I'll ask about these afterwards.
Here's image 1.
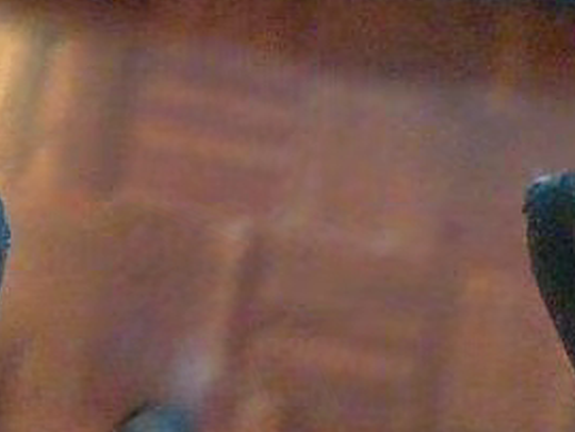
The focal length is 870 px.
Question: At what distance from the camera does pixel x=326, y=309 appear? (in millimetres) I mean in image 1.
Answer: The camera depth at pixel x=326, y=309 is 684 millimetres.

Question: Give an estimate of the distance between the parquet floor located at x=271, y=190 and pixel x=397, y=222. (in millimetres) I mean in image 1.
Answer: As the crow flies, the parquet floor located at x=271, y=190 to pixel x=397, y=222 is 101 millimetres.

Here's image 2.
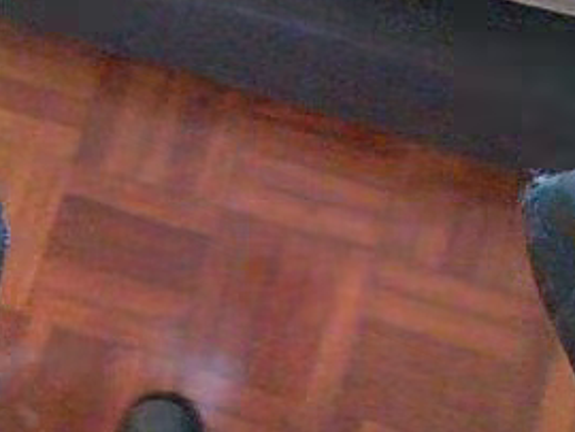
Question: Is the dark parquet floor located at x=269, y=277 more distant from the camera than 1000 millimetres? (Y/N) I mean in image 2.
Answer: N.

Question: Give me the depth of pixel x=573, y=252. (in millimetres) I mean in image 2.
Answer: The distance from the camera to pixel x=573, y=252 is 94 millimetres.

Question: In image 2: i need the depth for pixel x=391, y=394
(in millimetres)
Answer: From the lens, pixel x=391, y=394 is about 692 millimetres away.

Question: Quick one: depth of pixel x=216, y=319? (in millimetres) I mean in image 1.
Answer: In camera coordinates, pixel x=216, y=319 has a depth of 680 millimetres.

